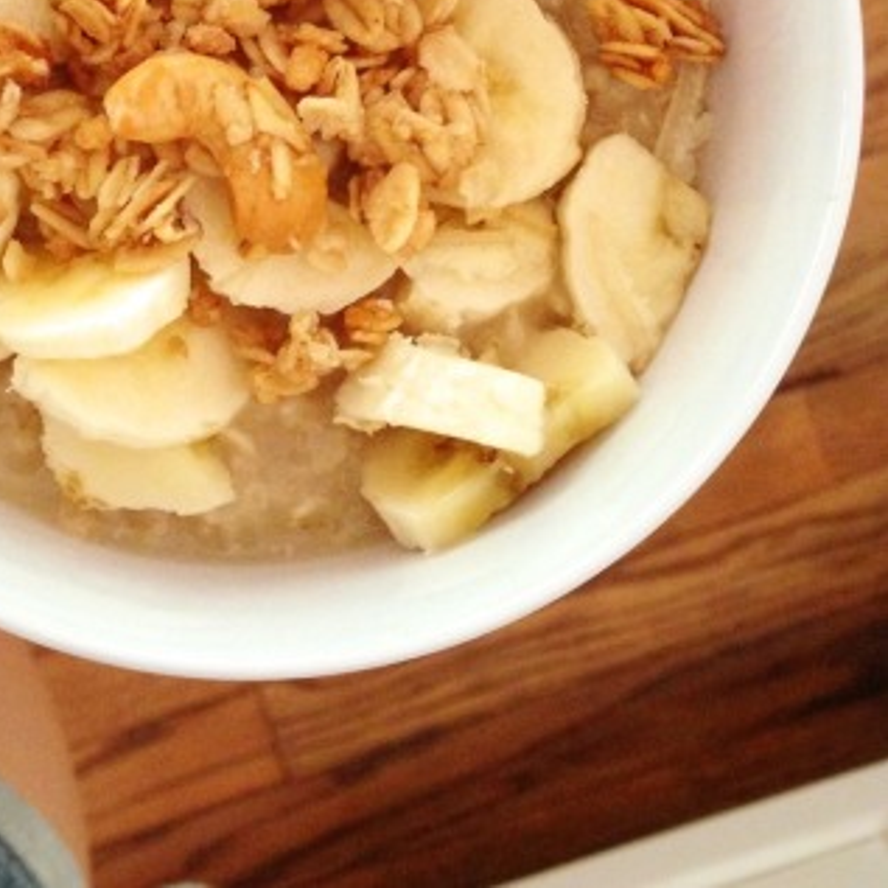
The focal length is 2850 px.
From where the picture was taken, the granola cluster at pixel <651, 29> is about 0.375 m away.
